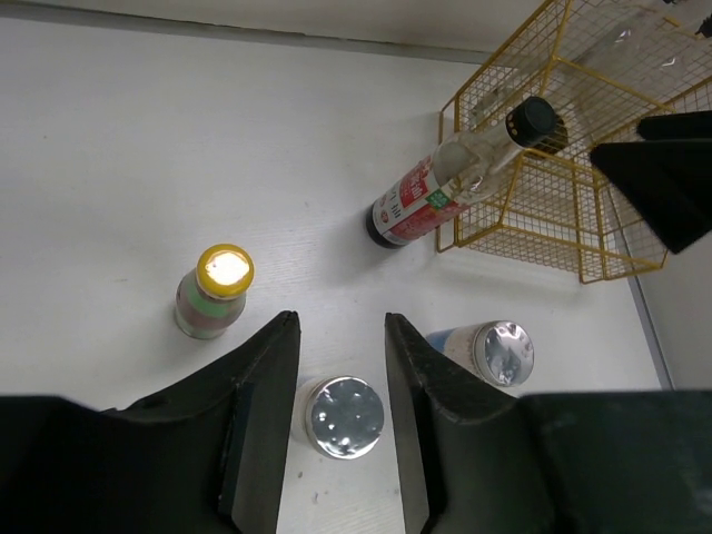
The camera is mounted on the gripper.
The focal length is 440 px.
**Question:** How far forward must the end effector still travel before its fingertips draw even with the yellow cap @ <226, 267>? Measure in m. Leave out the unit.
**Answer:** 0.085

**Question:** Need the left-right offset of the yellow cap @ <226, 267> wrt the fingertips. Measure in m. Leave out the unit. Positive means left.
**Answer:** 0.073

